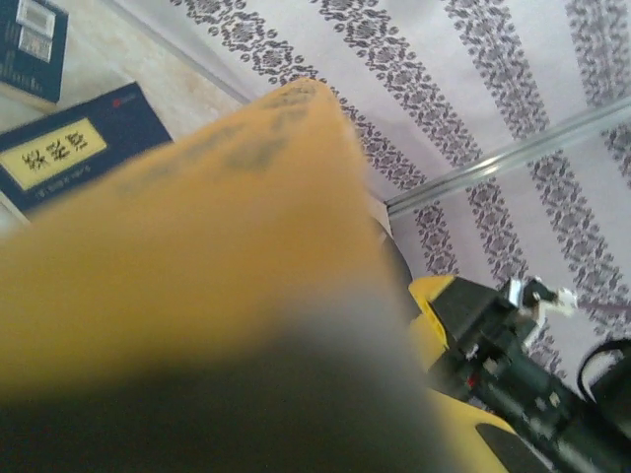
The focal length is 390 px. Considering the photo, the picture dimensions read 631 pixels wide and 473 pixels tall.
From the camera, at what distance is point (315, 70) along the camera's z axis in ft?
2.019

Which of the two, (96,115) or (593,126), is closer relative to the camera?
(96,115)

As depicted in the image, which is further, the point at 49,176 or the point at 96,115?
the point at 96,115

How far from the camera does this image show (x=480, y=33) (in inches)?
22.91

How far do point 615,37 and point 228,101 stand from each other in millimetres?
617

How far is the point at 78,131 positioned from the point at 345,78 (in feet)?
1.396

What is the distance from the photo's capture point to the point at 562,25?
0.581 metres

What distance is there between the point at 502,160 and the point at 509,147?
3.0 centimetres

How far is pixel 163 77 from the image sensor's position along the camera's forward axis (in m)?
0.489

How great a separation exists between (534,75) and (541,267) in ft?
1.160

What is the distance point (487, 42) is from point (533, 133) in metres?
0.289

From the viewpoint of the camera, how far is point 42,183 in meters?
0.318

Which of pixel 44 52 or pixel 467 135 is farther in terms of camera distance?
pixel 467 135

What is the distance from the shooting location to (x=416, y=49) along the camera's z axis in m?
0.599

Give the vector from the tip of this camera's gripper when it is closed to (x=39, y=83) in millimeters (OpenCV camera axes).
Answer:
(-243, -175, 251)

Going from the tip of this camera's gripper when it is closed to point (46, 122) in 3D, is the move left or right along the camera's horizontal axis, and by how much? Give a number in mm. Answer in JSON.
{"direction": "left", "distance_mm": 228}

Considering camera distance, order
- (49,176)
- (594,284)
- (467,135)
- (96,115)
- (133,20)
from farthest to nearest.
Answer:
1. (467,135)
2. (594,284)
3. (133,20)
4. (96,115)
5. (49,176)

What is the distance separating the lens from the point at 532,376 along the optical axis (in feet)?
0.977

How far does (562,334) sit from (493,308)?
0.504 metres

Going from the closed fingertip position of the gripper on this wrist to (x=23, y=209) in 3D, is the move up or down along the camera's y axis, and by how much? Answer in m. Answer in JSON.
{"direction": "up", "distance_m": 0.058}

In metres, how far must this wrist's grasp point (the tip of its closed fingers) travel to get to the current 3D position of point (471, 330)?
0.244

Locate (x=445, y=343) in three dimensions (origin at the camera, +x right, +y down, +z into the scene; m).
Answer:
(0.108, 0.082, 0.307)

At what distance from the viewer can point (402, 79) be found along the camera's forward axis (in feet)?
2.129

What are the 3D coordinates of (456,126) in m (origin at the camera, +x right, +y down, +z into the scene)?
(0.293, -0.224, 0.765)

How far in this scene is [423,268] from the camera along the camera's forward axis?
2.975 feet

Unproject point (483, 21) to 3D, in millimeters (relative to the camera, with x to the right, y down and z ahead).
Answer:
(257, -321, 564)

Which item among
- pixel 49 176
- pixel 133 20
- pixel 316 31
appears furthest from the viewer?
pixel 316 31
